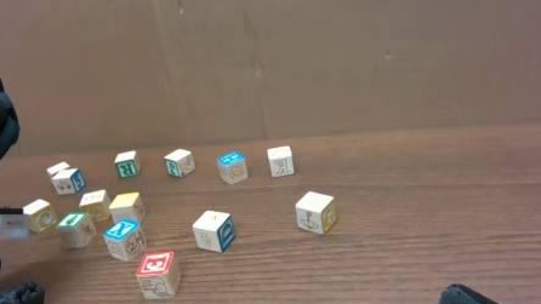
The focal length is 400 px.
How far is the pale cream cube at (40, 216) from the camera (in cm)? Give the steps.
Real span ~ 3.8 cm
Edge pixels: (34, 203), (47, 229)
Span in pixels = sqrt((47 - 34)**2 + (229 - 203)**2) = 29 px
Depth = focal length * real span / span in pixels = 400 * 3.8 / 29 = 52.4 cm
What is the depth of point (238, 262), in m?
0.388
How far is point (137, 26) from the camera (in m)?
0.623
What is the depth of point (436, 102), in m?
0.563
